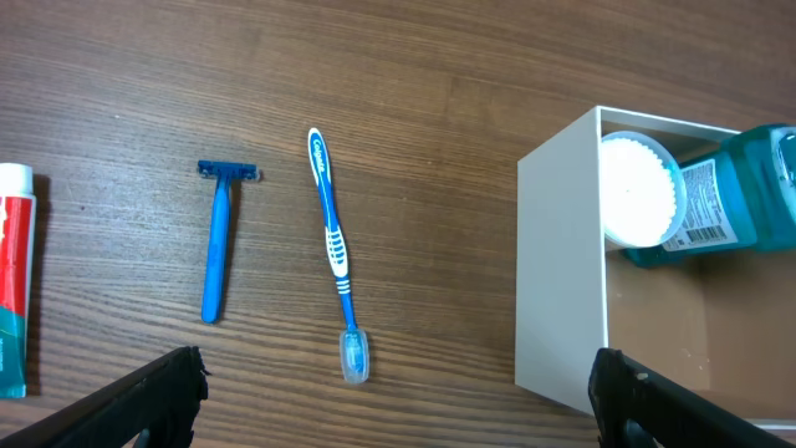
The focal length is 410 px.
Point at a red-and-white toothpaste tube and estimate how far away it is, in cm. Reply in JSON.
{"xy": [18, 199], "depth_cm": 25.1}
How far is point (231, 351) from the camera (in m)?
0.28
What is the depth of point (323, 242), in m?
0.30
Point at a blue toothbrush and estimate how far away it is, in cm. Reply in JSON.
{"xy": [355, 356], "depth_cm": 27.1}
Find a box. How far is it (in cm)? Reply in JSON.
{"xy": [698, 317], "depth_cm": 35.2}
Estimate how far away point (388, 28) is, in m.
0.35
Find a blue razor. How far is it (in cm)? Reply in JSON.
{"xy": [228, 172], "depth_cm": 28.6}
